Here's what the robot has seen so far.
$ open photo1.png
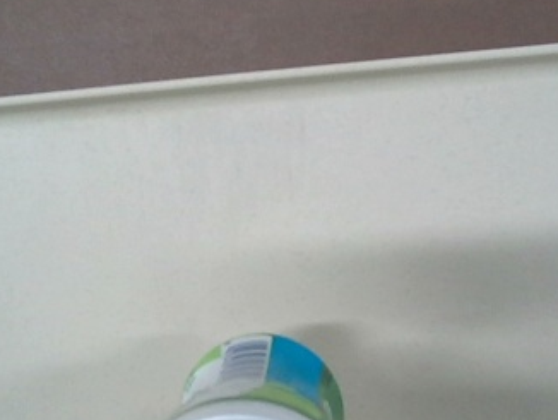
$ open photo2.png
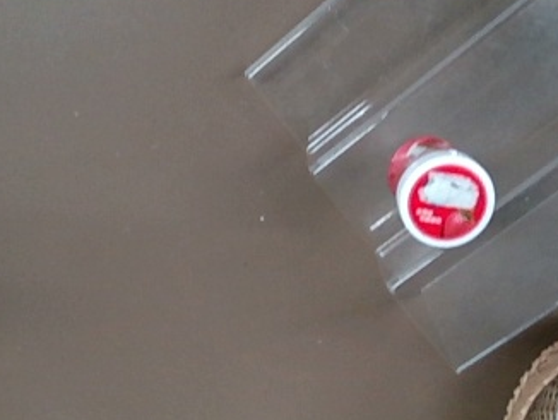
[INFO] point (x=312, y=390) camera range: 23.9 inches
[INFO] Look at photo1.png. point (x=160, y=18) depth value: 10.0 inches
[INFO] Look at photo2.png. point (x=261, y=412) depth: 24.2 inches
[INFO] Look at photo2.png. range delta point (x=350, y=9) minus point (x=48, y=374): -3.8 inches
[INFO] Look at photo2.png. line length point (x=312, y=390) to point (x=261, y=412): 2.1 inches
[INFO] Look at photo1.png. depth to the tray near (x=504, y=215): 9.8 inches
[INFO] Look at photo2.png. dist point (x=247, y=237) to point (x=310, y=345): 4.6 inches
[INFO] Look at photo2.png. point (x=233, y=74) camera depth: 21.1 inches
